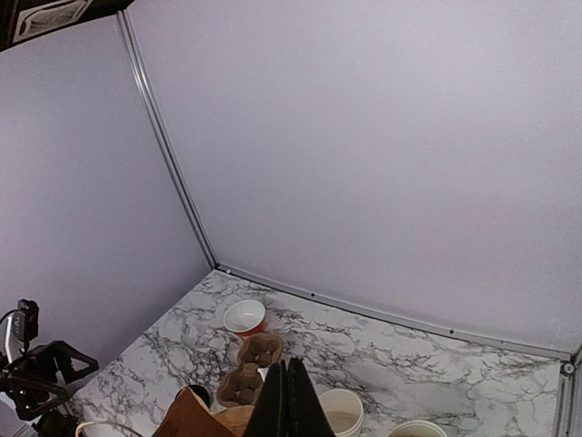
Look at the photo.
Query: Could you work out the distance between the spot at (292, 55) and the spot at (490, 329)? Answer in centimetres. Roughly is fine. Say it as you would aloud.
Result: seventy-four centimetres
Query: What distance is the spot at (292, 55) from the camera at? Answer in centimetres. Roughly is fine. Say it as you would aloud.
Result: fifty-six centimetres
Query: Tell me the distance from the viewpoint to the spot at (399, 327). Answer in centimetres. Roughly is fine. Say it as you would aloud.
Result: seventy-one centimetres
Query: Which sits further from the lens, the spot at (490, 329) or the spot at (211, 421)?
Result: the spot at (490, 329)
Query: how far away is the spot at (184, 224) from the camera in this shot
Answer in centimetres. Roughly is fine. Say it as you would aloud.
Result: one hundred seven centimetres
